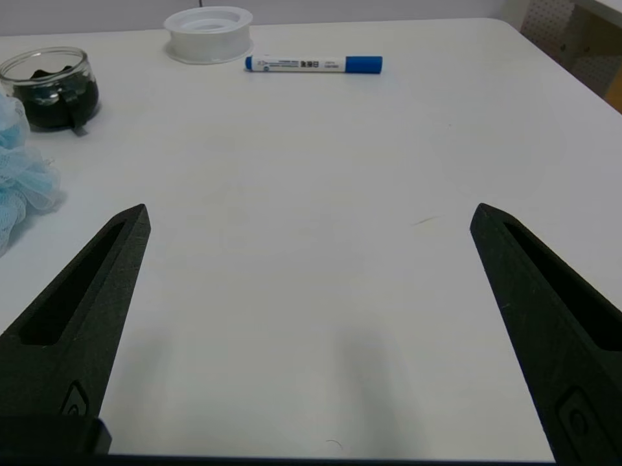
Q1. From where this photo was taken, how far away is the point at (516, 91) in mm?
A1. That's 431mm.

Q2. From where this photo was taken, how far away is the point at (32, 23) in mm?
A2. That's 554mm.

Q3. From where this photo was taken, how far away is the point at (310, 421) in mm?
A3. That's 185mm.

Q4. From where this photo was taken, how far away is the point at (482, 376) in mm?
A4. That's 205mm.

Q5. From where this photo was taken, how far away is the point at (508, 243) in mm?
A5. That's 104mm.

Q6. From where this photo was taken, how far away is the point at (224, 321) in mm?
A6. That's 223mm.

